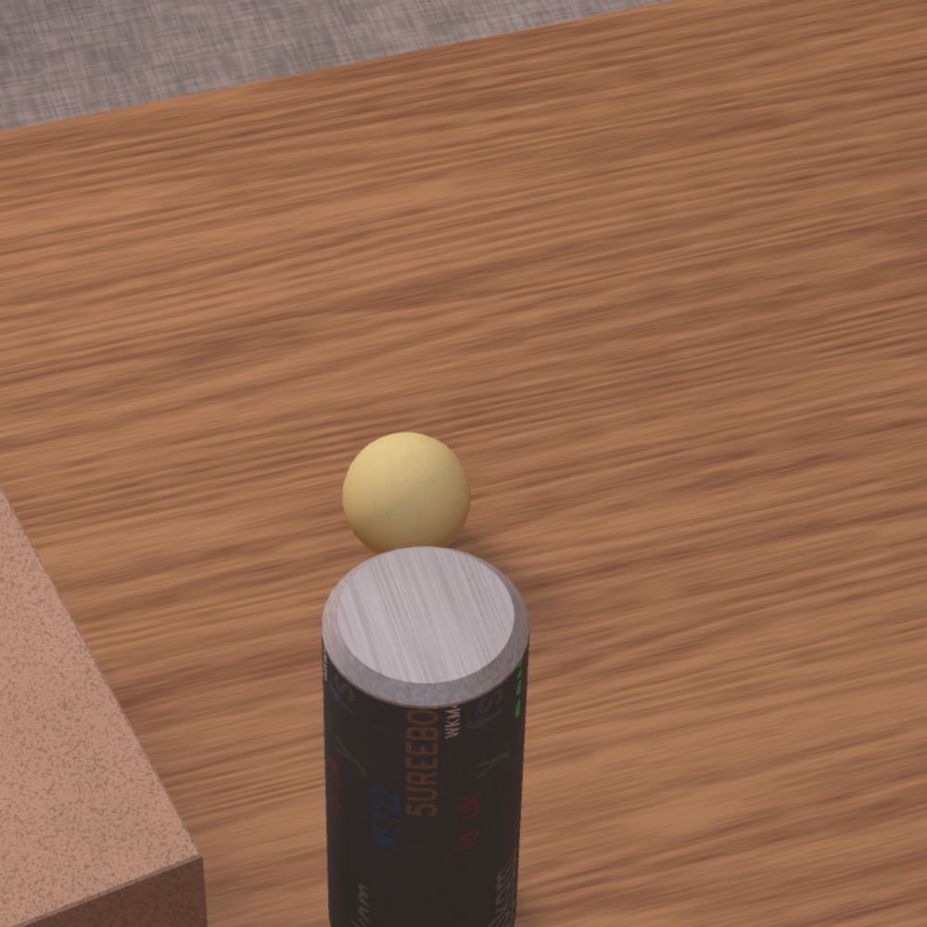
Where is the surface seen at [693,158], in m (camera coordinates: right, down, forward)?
(0.081, -0.107, 1.146)

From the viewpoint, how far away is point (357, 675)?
0.816 m

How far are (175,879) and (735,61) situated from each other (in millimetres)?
449

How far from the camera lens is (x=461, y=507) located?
3.273 ft

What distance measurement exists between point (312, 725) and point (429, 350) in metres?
0.161

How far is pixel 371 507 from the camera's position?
991 millimetres

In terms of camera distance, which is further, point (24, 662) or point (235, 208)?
point (235, 208)

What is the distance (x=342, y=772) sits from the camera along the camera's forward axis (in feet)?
2.784

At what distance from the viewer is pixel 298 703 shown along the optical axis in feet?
3.206

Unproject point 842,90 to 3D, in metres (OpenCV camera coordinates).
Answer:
(0.136, -0.134, 1.172)

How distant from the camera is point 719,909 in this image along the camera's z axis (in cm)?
92.9

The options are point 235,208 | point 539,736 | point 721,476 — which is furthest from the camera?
point 235,208

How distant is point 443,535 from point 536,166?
19.5cm

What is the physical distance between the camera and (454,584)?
833mm

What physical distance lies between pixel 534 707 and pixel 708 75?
300 mm

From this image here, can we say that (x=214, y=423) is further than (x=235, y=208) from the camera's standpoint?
No

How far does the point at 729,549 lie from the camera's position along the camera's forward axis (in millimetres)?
1022
